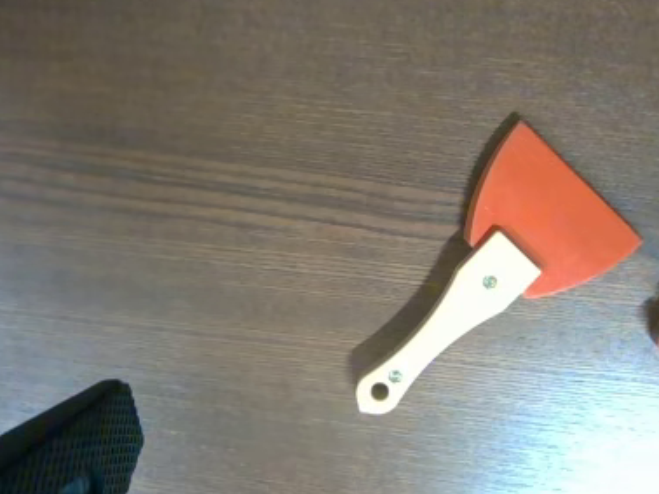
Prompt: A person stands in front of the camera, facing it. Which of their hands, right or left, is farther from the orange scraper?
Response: right

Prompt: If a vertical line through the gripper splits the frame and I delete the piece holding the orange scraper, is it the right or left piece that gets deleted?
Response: right

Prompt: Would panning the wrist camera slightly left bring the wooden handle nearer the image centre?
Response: no

